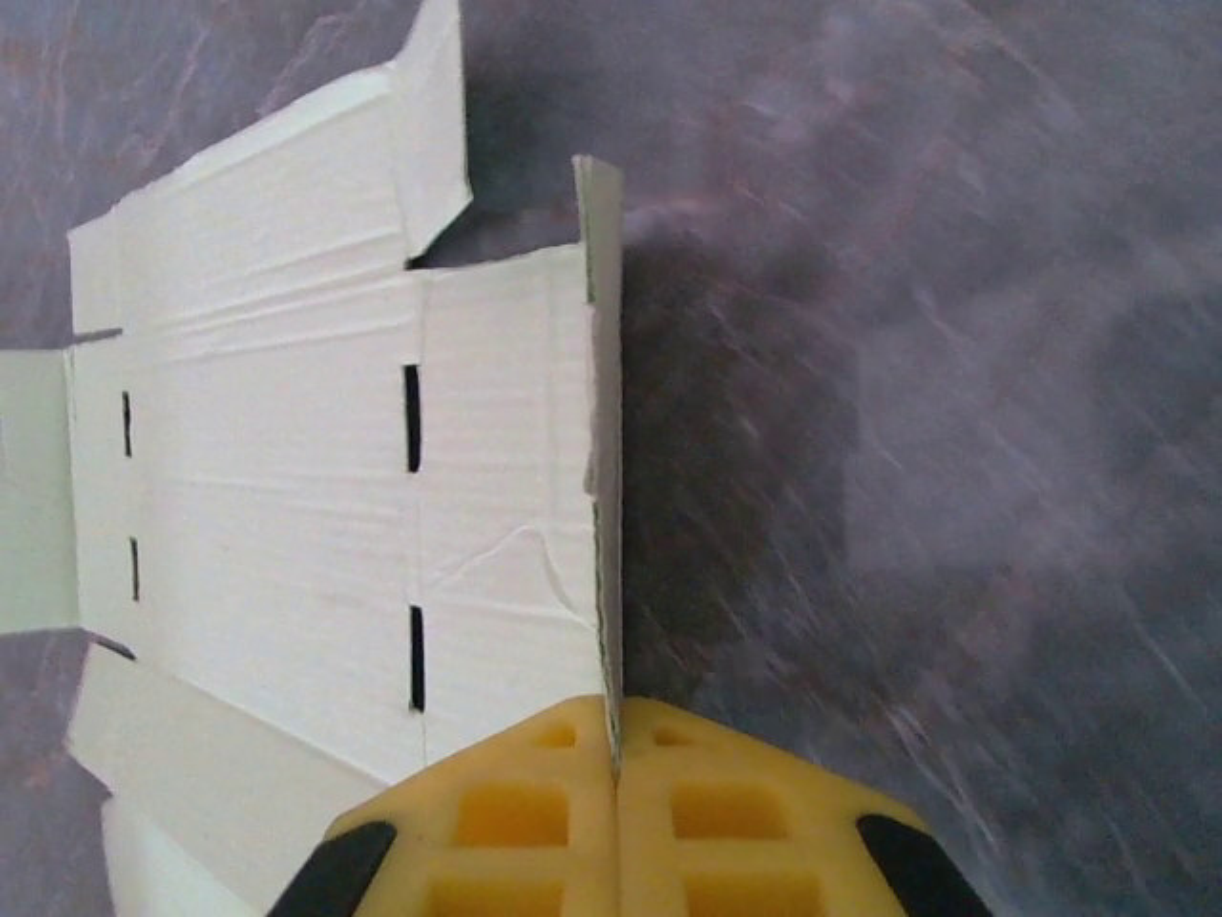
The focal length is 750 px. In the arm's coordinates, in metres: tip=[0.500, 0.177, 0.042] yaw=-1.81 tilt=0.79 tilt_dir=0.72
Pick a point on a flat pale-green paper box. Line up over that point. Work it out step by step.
Flat pale-green paper box: pixel (287, 480)
Going straight down, the gripper lands at: (706, 691)
Error right in the picture: about -0.105 m
Error up in the picture: about 0.026 m
Picture right, in the arm's axes = (cos(yaw), sin(yaw)) = (cos(-1.81), sin(-1.81)) = (-0.237, -0.972)
Picture up, in the arm's axes = (-sin(yaw), cos(yaw)) = (0.972, -0.237)
Move = error right * picture right + error up * picture up = -0.105 * (-0.237, -0.972) + 0.026 * (0.972, -0.237) = (0.050, 0.096) m
New position = tip + move = (0.500, 0.177) + (0.050, 0.096) = (0.550, 0.273) m
Distance to move = sqrt(0.050^2 + 0.096^2) = 0.108 m
Lined up before moving (within 0.02 m)? 0.108 >= 0.02, so no
